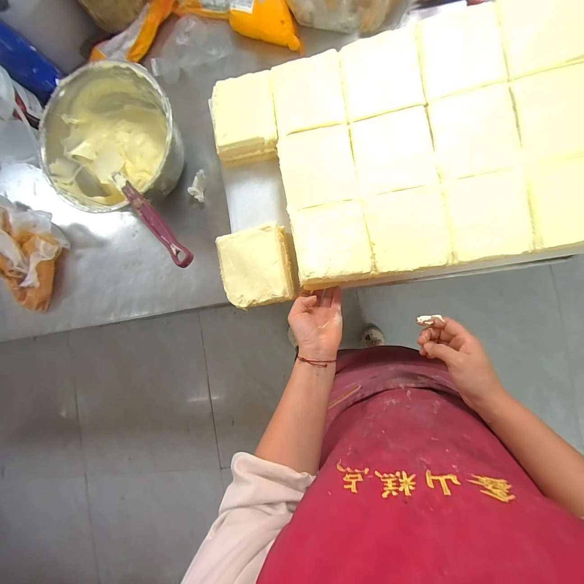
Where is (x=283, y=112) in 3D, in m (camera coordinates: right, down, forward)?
(-0.013, -0.290, 0.456)

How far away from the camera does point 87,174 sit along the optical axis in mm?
570

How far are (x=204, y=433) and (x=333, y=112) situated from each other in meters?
1.419

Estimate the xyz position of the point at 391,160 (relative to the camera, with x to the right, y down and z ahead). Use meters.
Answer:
(0.153, -0.201, 0.432)

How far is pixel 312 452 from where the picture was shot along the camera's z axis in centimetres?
35.8

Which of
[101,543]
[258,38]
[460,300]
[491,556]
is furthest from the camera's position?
[101,543]

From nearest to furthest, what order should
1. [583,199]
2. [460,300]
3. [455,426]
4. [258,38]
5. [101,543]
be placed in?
[455,426] → [583,199] → [258,38] → [460,300] → [101,543]

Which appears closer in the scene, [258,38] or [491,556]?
[491,556]

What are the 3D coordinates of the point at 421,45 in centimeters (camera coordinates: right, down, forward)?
(19.3, -36.8, 42.2)

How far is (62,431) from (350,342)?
1.506 m

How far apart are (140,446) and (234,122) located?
4.936 ft

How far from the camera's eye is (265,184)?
1.680ft

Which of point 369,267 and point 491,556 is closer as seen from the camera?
point 491,556

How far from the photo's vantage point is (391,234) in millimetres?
428

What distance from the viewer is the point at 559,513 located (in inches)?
8.40

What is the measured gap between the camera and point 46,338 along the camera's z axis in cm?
137.8

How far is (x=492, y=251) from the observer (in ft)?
1.311

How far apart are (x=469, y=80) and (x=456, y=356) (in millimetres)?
392

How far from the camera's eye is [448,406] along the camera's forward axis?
0.368 meters

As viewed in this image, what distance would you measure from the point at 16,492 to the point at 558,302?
8.671ft

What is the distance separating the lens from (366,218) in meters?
0.432

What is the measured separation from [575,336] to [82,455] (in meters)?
2.261

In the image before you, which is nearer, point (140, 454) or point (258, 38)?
point (258, 38)
